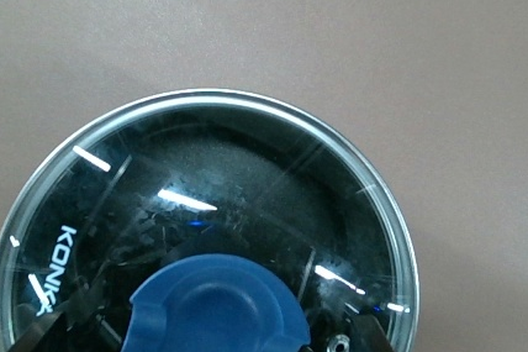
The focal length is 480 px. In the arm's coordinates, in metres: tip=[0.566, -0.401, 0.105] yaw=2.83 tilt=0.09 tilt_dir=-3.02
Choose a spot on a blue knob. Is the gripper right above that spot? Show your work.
Blue knob: pixel (218, 329)
Where the gripper would land: (210, 323)
Gap right in the image ≈ 0.002 m
Gap up in the image ≈ 0.004 m
Image right, in the arm's axes = (cos(yaw), sin(yaw)) = (cos(2.83), sin(2.83)) = (-0.952, 0.307)
Image up, in the arm's axes = (-sin(yaw), cos(yaw)) = (-0.307, -0.952)
Move = gap right × image right + gap up × image up = 0.002 × (-0.952, 0.307) + 0.004 × (-0.307, -0.952) = (-0.003, -0.003) m
Goal = tip + move = (0.566, -0.401) + (-0.003, -0.003) = (0.563, -0.404) m
Distance to move = √((-0.003)² + (-0.003)²) = 0.004 m
Lined up (within 0.02 m)? 0.004 < 0.02, so yes
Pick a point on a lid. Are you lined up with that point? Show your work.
Lid: pixel (180, 174)
Where the gripper would land: (210, 323)
Gap right in the image ≈ -0.011 m
Gap up in the image ≈ 0.048 m
Image right, in the arm's axes = (cos(yaw), sin(yaw)) = (cos(2.83), sin(2.83)) = (-0.952, 0.307)
Image up, in the arm's axes = (-sin(yaw), cos(yaw)) = (-0.307, -0.952)
Move = gap right × image right + gap up × image up = -0.011 × (-0.952, 0.307) + 0.048 × (-0.307, -0.952) = (-0.004, -0.049) m
Goal = tip + move = (0.566, -0.401) + (-0.004, -0.049) = (0.562, -0.450) m
Distance to move = √((-0.004)² + (-0.049)²) = 0.049 m
Lined up (within 0.02 m)? 0.049 ≥ 0.02, so no
